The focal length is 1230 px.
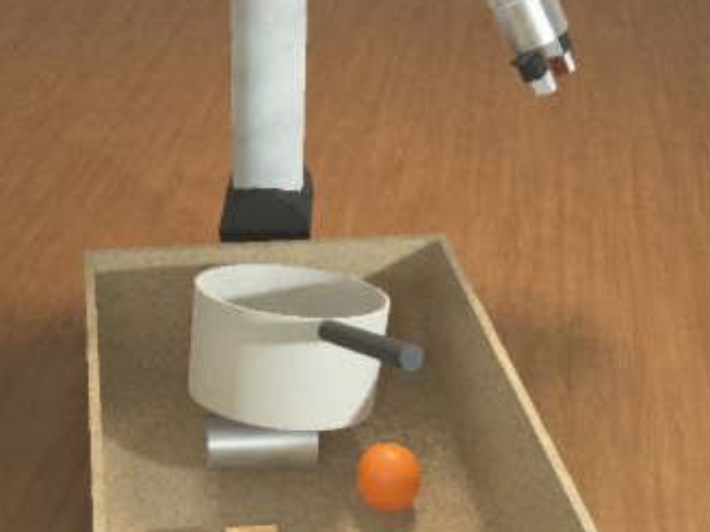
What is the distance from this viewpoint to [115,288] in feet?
4.408

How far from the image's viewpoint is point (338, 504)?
126.1cm

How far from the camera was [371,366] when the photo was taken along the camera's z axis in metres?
1.246

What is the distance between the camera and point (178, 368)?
4.657 ft

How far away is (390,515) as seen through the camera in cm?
125.5

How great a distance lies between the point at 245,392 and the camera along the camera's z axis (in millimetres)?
1203

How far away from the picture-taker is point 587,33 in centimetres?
240.2

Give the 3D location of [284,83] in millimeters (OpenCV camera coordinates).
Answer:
(-78, -202, 1369)

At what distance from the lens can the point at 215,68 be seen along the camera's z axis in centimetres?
217.4

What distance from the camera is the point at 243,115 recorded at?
4.571 feet

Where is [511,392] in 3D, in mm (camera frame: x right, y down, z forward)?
(143, 117, 1180)
